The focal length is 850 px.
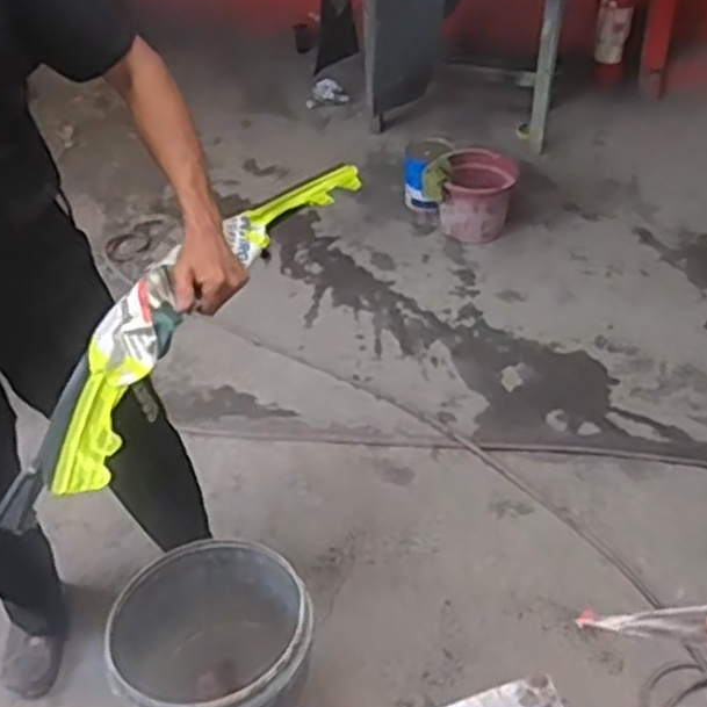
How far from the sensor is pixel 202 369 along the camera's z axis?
2.247 meters

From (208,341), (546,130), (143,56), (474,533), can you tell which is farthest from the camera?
(546,130)

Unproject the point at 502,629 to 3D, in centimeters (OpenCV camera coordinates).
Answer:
(27.9, 51.8, 160.7)

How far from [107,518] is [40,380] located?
1.961 ft

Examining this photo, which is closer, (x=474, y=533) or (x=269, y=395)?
(x=474, y=533)

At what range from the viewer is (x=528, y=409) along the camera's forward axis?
2080 millimetres

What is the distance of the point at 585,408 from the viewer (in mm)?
2066

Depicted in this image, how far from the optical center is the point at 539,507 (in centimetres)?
183.7

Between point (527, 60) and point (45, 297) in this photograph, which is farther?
point (527, 60)

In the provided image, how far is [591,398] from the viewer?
208.5cm

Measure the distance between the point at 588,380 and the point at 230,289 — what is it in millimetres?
1296

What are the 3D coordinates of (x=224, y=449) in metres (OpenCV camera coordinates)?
(-0.302, 0.226, 2.025)

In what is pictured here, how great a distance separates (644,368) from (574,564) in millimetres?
650

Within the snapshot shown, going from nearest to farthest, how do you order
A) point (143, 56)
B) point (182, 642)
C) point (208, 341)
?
point (143, 56) → point (182, 642) → point (208, 341)

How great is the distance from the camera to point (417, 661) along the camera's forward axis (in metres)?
1.572

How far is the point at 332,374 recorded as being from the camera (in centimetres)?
222.0

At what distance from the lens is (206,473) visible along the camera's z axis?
197.7 cm

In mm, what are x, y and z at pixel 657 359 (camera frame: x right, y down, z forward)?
(773, 15, 2140)

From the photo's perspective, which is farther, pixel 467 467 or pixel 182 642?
pixel 467 467

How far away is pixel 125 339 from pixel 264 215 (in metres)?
0.298

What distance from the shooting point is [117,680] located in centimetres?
121.1

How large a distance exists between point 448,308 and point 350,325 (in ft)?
0.945

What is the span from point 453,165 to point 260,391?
2.849 feet
